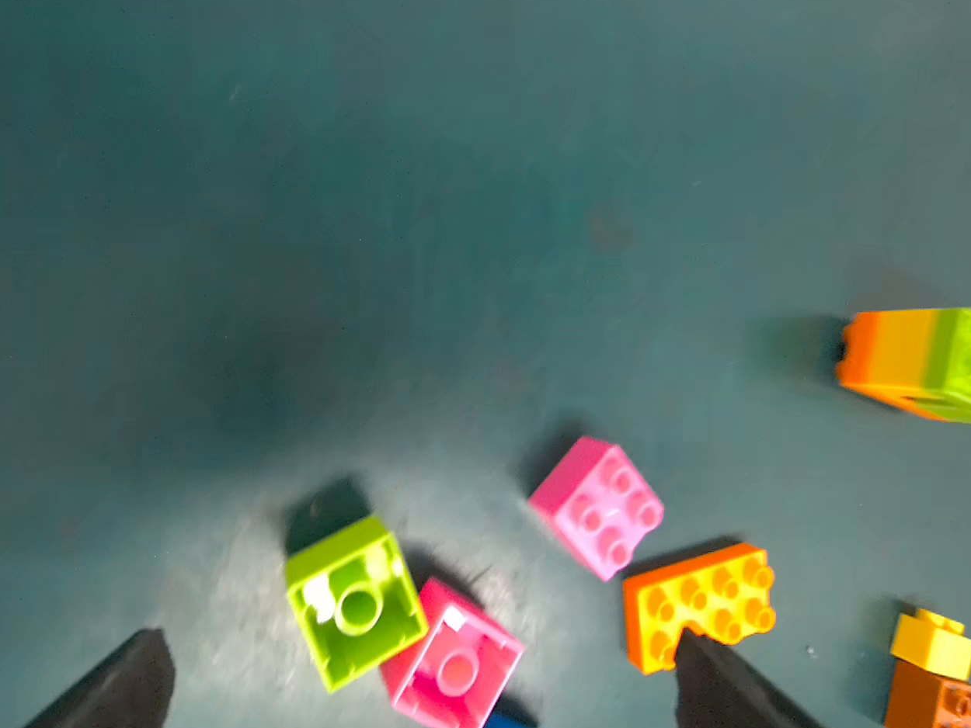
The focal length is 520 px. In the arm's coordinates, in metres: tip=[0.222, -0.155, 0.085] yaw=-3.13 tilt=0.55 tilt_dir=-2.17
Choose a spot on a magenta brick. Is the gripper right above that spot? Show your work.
Magenta brick: at (597, 504)
Going straight down, the gripper lands at: (363, 560)
Offset right in the image ~ 0.077 m
Offset up in the image ~ 0.007 m
Image right, in the arm's axes = (cos(yaw), sin(yaw)) = (cos(-3.13), sin(-3.13)) = (-1.000, -0.012)
Image up, in the arm's axes = (-sin(yaw), cos(yaw)) = (0.012, -1.000)
Move = offset right * image right + offset up * image up = 0.077 * (-1.000, -0.012) + 0.007 * (0.012, -1.000) = (-0.077, -0.008) m
Goal = tip + move = (0.222, -0.155) + (-0.077, -0.008) = (0.145, -0.163) m
Length of the move = sqrt((-0.077)**2 + (-0.008)**2) = 0.077 m
Lined up (within 0.02 m)? 0.077 >= 0.02, so no
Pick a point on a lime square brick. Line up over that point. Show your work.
Lime square brick: at (353, 601)
Going straight down, the gripper lands at: (363, 560)
Offset right in the image ~ -0.003 m
Offset up in the image ~ -0.012 m
Image right, in the arm's axes = (cos(yaw), sin(yaw)) = (cos(-3.13), sin(-3.13)) = (-1.000, -0.012)
Image up, in the arm's axes = (-sin(yaw), cos(yaw)) = (0.012, -1.000)
Move = offset right * image right + offset up * image up = -0.003 * (-1.000, -0.012) + (-0.012) * (0.012, -1.000) = (0.003, 0.012) m
Goal = tip + move = (0.222, -0.155) + (0.003, 0.012) = (0.225, -0.143) m
Length of the move = sqrt(0.003**2 + 0.012**2) = 0.012 m
Lined up before the move (within 0.02 m)? 0.012 < 0.02, so yes
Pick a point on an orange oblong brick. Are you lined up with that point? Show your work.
Orange oblong brick: at (706, 594)
Going straight down, the gripper lands at: (363, 560)
Offset right in the image ~ 0.129 m
Offset up in the image ~ -0.029 m
Image right, in the arm's axes = (cos(yaw), sin(yaw)) = (cos(-3.13), sin(-3.13)) = (-1.000, -0.012)
Image up, in the arm's axes = (-sin(yaw), cos(yaw)) = (0.012, -1.000)
Move = offset right * image right + offset up * image up = 0.129 * (-1.000, -0.012) + (-0.029) * (0.012, -1.000) = (-0.129, 0.027) m
Goal = tip + move = (0.222, -0.155) + (-0.129, 0.027) = (0.093, -0.128) m
Length of the move = sqrt((-0.129)**2 + 0.027**2) = 0.132 m
Lined up (within 0.02 m)? 0.132 >= 0.02, so no
